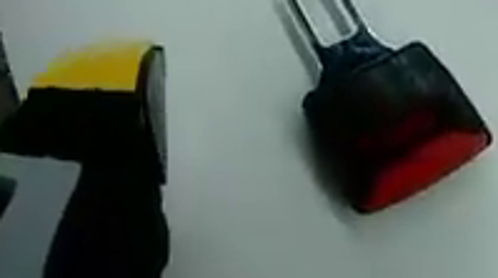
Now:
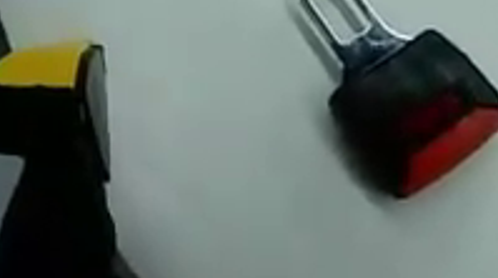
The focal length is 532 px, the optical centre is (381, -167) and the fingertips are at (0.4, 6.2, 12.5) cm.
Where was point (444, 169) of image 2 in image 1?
[414, 188]
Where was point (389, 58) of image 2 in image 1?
[370, 66]
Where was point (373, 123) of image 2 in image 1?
[344, 131]
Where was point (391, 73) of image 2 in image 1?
[370, 82]
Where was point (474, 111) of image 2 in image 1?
[451, 132]
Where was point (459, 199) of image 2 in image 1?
[428, 220]
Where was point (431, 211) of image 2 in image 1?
[396, 230]
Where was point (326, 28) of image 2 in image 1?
[310, 29]
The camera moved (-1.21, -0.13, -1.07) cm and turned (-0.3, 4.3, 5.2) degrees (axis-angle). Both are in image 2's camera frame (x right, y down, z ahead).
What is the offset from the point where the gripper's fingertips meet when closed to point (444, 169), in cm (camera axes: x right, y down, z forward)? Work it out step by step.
Match in image 1: (414, 188)
Lens distortion: large, but it has little effect on this depth
Without the rotation = (414, 188) rotated by (0.3, -4.3, -5.2) degrees = (406, 180)
Parallax in x = 406 − 444 = -38 px
Pixels from centre = 406 − 381 = 25 px
Depth = (focal length × move right − pixels from centre × move ahead) / parallax = (532 × (-1.21) − 25 × (-1.07)) / (-38) = (-643.72 − (-26.75)) / (-38) = -616.97 / (-38) = 16.2 cm
Right of the camera ≈ 2.3 cm
Down from the camera ≈ 12.0 cm
Offset = (right, down, depth) − fingertips = (2.3, 12.0, 16.2) − (0.4, 6.2, 12.5) = (1.9, 5.8, 3.7) cm
Between the fingers? no
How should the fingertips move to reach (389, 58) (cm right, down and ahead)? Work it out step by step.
Match in image 1: (370, 66)
Lens distortion: large, but it has little effect on this depth
Without the rotation = (370, 66) rotated by (0.3, -4.3, -5.2) degrees = (351, 65)
Parallax in x = 351 − 389 = -38 px
Pixels from centre = 351 − 381 = -30 px
Depth = (focal length × move right − pixels from centre × move ahead) / parallax = (532 × (-1.21) − (-30) × (-1.07)) / (-38) = (-643.72 − 32.1) / (-38) = -675.82 / (-38) = 17.8 cm
Right of the camera ≈ 0.3 cm
Down from the camera ≈ 8.1 cm
Offset = (right, down, depth) − fingertips = (0.3, 8.1, 17.8) − (0.4, 6.2, 12.5) = (-0.1, 1.9, 5.3) cm
Between the fingers? no
